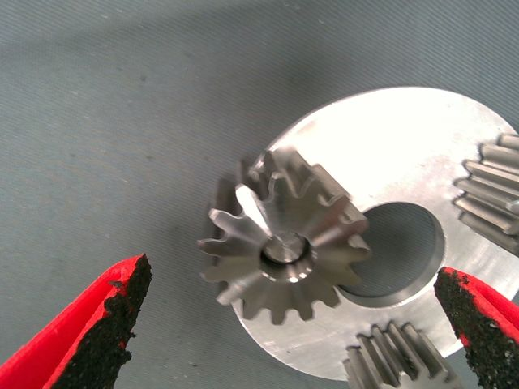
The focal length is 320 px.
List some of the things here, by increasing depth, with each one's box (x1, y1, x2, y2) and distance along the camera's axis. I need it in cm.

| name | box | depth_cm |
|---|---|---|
| metal gear | [199, 153, 369, 324] | 10.1 |
| round metal plate | [234, 88, 519, 380] | 12.3 |
| metal gear | [454, 134, 519, 254] | 12.4 |
| metal gear | [344, 323, 463, 389] | 13.8 |

